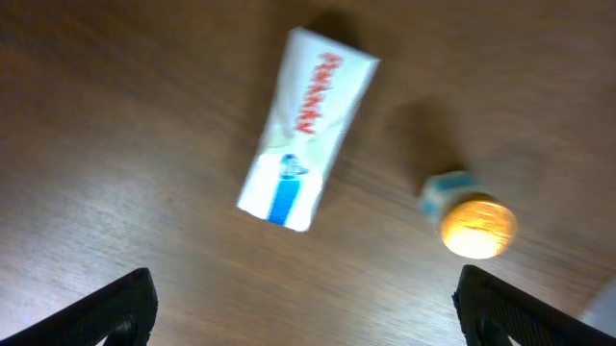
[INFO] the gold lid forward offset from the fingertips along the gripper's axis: 8 cm.
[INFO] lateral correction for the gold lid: Right.
